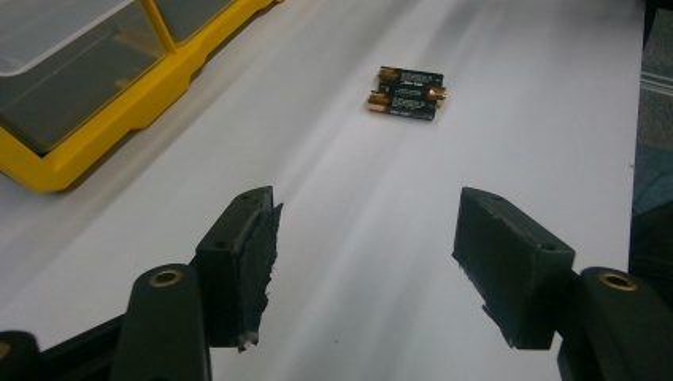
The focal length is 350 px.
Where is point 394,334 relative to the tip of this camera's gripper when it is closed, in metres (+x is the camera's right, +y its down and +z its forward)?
(0.021, 0.068, 0.066)

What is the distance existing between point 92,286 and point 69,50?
14.3 cm

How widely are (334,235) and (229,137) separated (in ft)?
0.370

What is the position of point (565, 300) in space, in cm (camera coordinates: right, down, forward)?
(4.8, 2.3, 7.1)

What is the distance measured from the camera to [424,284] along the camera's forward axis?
193mm

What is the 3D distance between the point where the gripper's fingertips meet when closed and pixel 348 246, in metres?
0.097

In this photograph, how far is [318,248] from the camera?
0.680 ft

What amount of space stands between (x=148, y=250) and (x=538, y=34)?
1.178 feet

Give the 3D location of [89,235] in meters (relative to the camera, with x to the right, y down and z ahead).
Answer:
(-0.157, 0.029, 0.217)

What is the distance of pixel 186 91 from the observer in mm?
284

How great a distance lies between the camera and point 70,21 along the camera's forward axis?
121 millimetres

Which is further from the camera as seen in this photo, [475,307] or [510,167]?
[510,167]

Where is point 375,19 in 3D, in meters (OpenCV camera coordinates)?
(0.037, -0.163, 0.328)

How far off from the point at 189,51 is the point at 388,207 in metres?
0.201

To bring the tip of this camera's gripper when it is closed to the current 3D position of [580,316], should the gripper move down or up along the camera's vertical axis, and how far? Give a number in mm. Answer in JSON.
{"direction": "down", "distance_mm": 17}

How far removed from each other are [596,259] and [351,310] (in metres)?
0.144

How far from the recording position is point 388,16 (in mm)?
329

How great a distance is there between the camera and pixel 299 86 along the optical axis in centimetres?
28.2

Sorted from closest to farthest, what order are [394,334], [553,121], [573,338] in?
[573,338] → [394,334] → [553,121]

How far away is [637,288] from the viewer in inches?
2.51

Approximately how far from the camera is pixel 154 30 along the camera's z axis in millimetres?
253

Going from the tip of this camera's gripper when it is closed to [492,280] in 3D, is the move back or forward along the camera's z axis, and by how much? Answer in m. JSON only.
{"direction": "back", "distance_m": 0.029}

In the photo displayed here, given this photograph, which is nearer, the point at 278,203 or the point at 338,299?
the point at 338,299

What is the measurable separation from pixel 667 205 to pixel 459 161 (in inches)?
8.60

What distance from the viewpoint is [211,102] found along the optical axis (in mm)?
276

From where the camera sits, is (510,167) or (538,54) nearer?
(510,167)

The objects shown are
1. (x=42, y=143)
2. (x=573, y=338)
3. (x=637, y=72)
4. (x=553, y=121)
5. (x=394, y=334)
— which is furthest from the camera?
(x=637, y=72)
